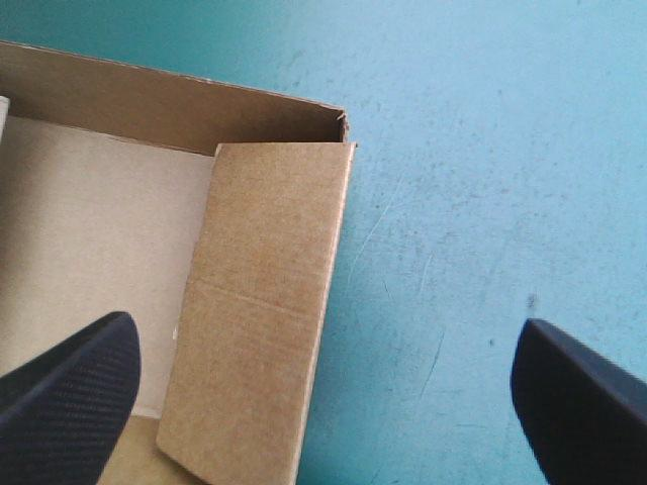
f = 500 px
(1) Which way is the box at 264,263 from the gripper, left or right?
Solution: Left.
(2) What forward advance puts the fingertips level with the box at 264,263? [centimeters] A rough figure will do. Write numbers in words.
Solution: Eleven centimetres.
